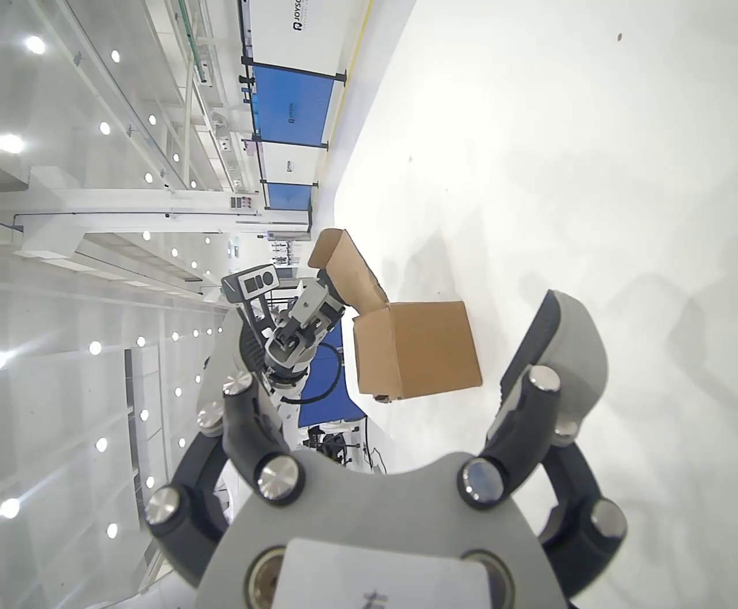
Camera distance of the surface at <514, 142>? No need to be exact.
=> The surface at <514, 142> is at a depth of 21 cm.
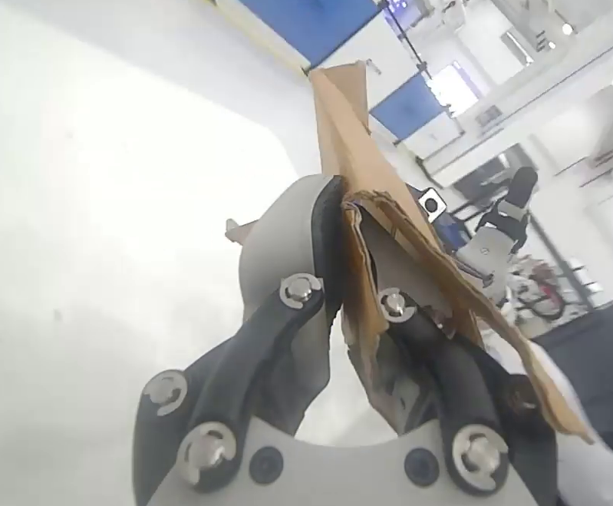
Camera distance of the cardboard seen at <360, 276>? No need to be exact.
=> The cardboard seen at <360, 276> is at a depth of 11 cm.
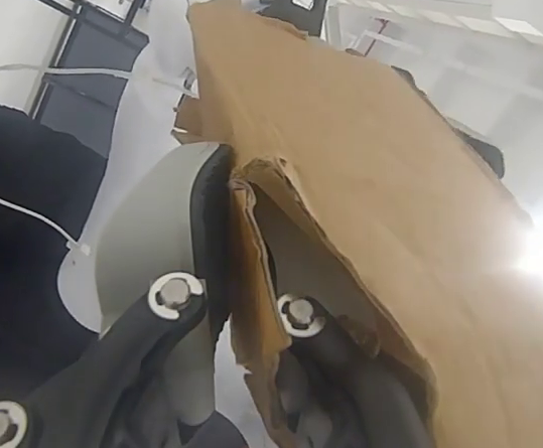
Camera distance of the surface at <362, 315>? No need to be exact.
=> The surface at <362, 315> is at a depth of 10 cm.
